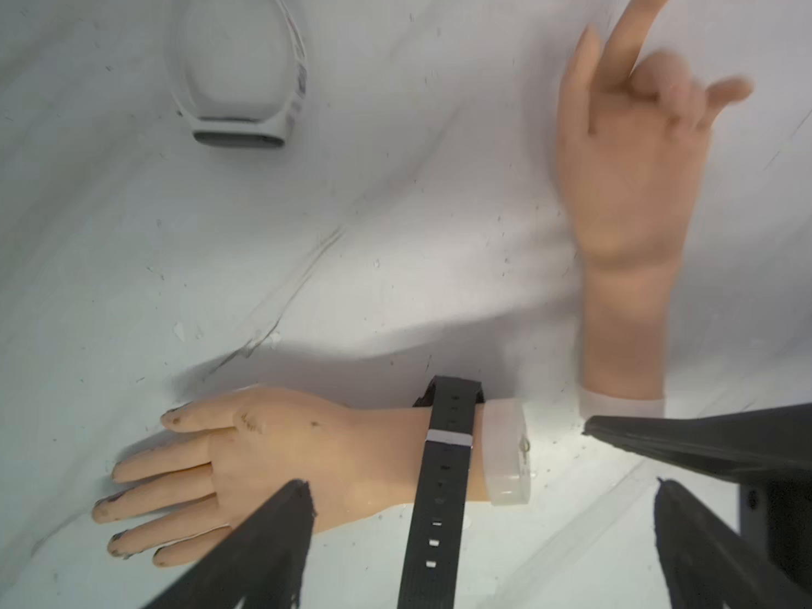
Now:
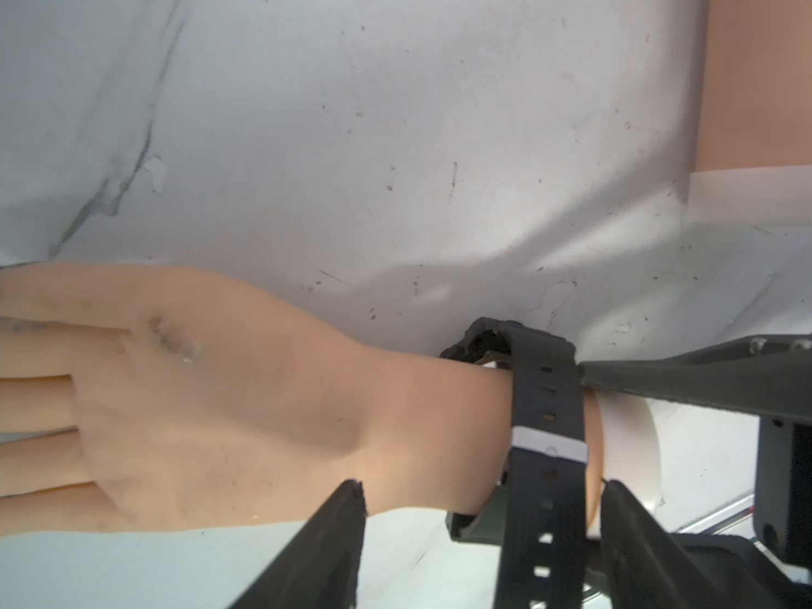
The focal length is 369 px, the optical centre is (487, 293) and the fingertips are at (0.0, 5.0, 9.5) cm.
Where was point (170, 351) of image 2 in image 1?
[252, 430]
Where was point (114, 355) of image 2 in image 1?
[229, 442]
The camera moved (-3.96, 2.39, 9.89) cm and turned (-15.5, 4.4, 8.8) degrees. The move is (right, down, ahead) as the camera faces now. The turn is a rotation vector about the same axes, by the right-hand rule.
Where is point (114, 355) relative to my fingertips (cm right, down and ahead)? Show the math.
In image 1: (229, 442)
Lens distortion: small
With the camera's turn undone = (229, 442) rotated by (15.5, -4.4, -8.8) degrees = (227, 378)
Parallax in x = 227 - 114 = 113 px
Pixels from centre = 227 - 487 = -260 px
Depth = (focal length × move right - pixels from centre × move ahead) / parallax = (369 × (-3.96) - (-260) × 9.89) / 113 = (-1461.24 - (-2571.4)) / 113 = 1110.16 / 113 = 9.8 cm
Right of the camera ≈ -9.9 cm
Down from the camera ≈ 1.5 cm
Offset = (right, down, depth) - fingertips = (-9.9, 1.5, 9.8) - (0.0, 5.0, 9.5) = (-9.9, -3.5, 0.3) cm
Between the fingers? no
